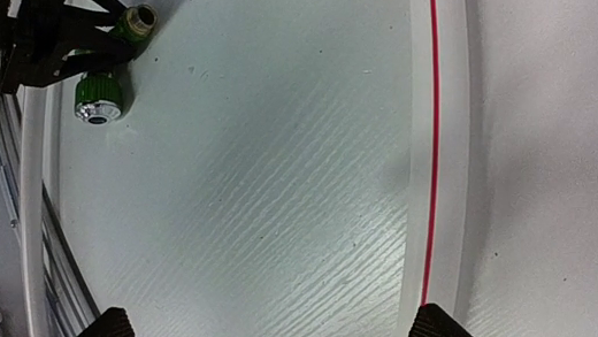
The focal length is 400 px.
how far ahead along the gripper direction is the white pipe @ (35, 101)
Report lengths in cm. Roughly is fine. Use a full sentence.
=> Projected onto the approach axis, the distance from the fingertips to the white pipe @ (35, 101) comes to 27 cm.
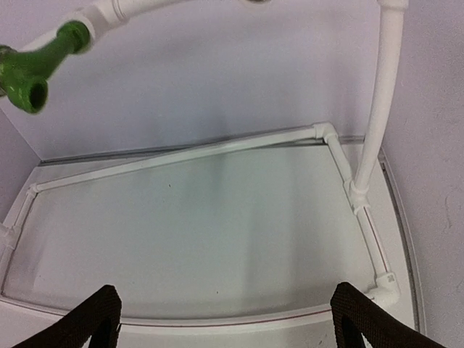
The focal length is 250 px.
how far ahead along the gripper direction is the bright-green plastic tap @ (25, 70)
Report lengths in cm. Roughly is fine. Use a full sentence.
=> Projected onto the approach axis, the distance from the fingertips to the bright-green plastic tap @ (25, 70) comes to 6 cm.
